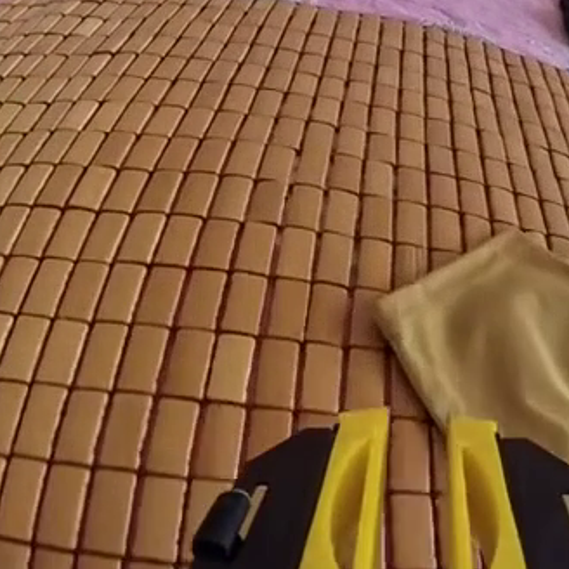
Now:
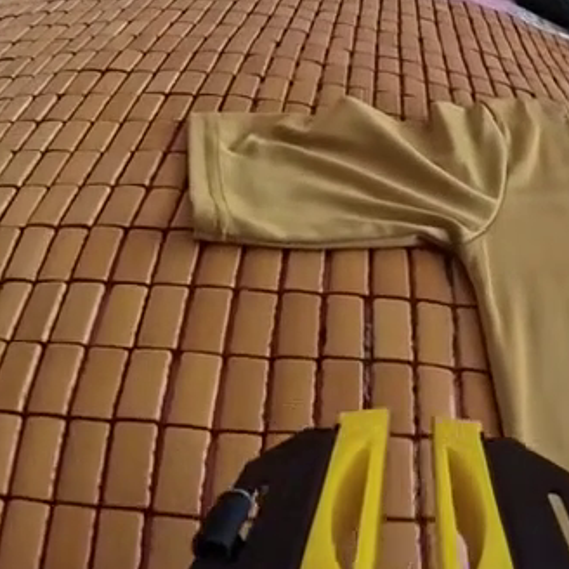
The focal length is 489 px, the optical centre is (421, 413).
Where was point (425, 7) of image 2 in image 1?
[479, 70]
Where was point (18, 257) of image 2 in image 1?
out of view
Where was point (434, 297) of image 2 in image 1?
out of view
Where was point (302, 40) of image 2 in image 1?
[330, 145]
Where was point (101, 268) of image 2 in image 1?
out of view
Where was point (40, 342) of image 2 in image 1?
out of view
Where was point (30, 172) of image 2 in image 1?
out of view
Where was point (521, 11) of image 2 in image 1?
out of view
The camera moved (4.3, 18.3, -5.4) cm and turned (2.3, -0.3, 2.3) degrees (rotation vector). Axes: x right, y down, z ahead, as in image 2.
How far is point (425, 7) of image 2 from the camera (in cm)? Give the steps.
Same point in image 1: (479, 70)
Lens distortion: too large to triangulate
Depth ≈ 51.2 cm
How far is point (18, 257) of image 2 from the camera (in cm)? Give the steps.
Same point in image 1: out of view, so can't triangulate
Depth ≈ 21.9 cm
